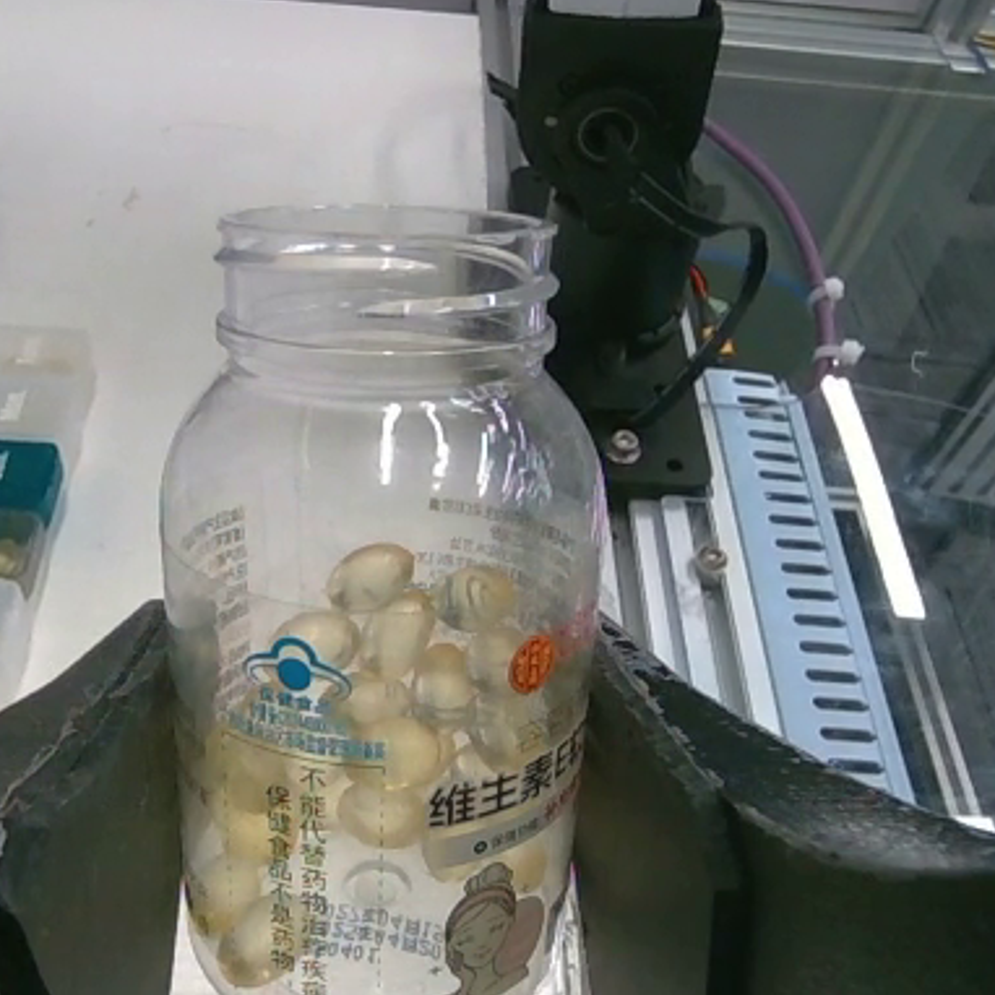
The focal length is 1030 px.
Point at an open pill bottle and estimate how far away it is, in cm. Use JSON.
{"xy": [384, 600], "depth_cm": 9.8}
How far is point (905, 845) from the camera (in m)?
0.066
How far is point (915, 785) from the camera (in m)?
0.321
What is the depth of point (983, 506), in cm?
39.5
